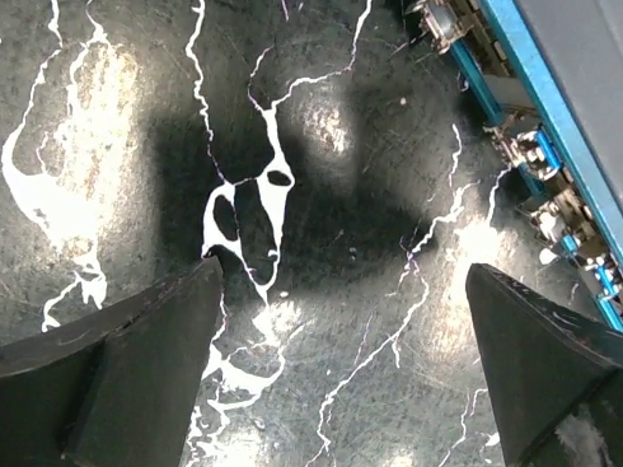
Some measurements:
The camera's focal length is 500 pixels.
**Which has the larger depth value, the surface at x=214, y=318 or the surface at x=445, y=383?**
surface at x=445, y=383

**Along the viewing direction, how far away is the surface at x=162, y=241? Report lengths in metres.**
0.150

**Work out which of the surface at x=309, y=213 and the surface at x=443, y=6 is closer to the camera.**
surface at x=443, y=6

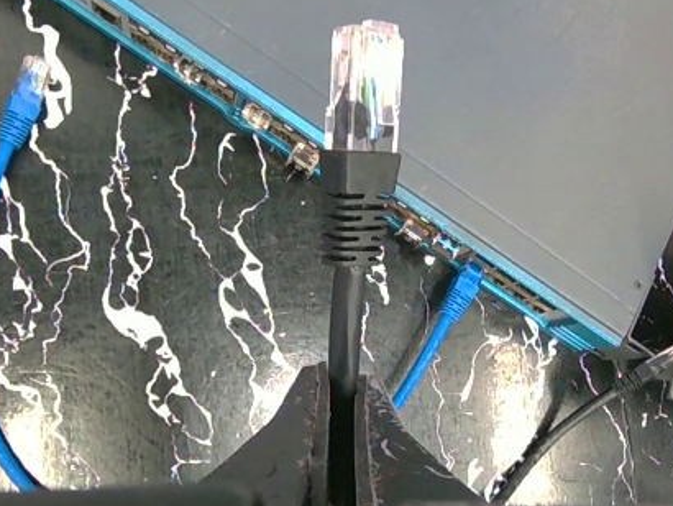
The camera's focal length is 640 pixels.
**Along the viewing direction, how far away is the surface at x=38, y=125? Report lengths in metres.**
0.318

